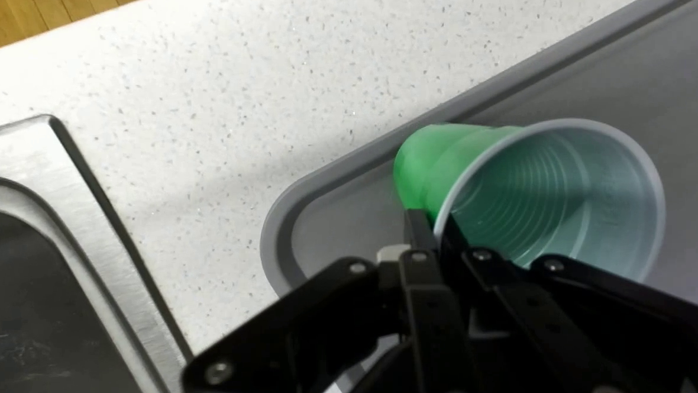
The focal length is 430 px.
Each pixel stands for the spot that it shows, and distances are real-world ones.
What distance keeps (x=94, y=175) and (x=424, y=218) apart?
230 mm

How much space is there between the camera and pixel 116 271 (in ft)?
0.982

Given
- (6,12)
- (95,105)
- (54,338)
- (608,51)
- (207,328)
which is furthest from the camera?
(6,12)

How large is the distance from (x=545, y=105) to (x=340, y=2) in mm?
154

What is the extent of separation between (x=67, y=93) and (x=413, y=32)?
21.9 cm

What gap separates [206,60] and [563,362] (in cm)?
25.5

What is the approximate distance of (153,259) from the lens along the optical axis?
30.3 centimetres

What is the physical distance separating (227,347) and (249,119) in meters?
0.209

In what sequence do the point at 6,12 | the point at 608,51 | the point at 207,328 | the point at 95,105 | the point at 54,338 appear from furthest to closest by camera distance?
the point at 6,12 → the point at 54,338 → the point at 207,328 → the point at 608,51 → the point at 95,105

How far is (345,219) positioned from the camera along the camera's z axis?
304 mm

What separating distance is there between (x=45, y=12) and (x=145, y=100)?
1021 millimetres

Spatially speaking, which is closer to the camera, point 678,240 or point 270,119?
point 270,119

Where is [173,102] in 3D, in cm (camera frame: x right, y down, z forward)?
(-11.1, -5.9, 27.3)

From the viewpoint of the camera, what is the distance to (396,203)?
304mm

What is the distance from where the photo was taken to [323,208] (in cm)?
30.0

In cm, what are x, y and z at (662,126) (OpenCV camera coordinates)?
(22.5, -5.0, 30.8)

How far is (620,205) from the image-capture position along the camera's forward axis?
175 mm

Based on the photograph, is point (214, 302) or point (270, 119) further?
point (214, 302)

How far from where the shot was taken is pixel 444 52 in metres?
0.280

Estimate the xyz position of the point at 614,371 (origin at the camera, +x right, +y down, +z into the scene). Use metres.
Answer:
(0.047, 0.031, 0.076)

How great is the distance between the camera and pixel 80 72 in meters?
0.263

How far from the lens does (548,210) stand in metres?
0.207

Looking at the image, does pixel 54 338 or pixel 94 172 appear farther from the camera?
pixel 54 338
